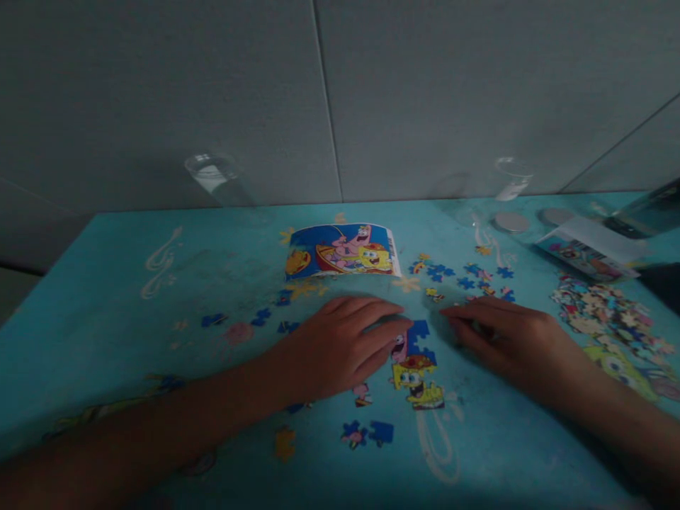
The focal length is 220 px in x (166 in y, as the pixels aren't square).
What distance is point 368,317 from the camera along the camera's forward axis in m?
0.210

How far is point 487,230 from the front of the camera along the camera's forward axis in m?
0.313

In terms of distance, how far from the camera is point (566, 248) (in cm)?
23.8

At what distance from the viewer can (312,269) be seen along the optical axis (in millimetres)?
276

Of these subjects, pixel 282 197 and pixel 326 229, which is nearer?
pixel 326 229

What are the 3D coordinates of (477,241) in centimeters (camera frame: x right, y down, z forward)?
(20.5, -2.7, 30.2)

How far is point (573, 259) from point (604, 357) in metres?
0.149

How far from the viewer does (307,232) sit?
31.8 cm

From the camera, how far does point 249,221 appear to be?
362 mm

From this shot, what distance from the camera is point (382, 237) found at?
305 millimetres

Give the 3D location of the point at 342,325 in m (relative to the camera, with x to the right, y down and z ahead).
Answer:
(0.004, 0.086, 0.204)

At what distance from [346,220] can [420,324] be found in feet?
0.723

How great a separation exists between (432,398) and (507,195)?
308 millimetres

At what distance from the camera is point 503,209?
1.106 feet

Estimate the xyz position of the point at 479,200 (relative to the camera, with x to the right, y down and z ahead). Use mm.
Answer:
(244, -128, 353)

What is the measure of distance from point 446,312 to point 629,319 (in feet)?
0.742

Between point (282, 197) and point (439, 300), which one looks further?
point (282, 197)

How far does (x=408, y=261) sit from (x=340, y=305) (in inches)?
4.96

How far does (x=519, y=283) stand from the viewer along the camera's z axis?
256 millimetres

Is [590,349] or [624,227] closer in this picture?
[590,349]

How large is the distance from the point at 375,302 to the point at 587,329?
255 mm
